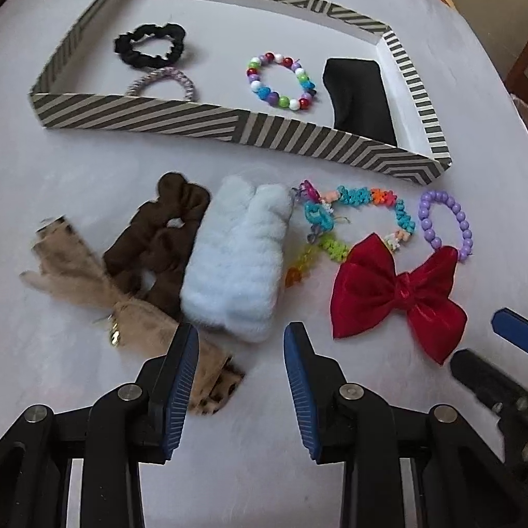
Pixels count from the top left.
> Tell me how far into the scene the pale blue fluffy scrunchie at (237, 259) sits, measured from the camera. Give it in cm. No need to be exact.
15 centimeters
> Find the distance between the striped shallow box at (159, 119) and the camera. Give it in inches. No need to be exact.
8 inches
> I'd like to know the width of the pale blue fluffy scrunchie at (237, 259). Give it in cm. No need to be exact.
5 centimeters
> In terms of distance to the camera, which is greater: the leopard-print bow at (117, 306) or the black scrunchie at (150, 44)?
the black scrunchie
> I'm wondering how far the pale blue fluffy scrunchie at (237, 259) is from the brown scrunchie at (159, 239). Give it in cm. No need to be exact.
4 centimeters
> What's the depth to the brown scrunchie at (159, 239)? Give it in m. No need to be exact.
0.16 meters
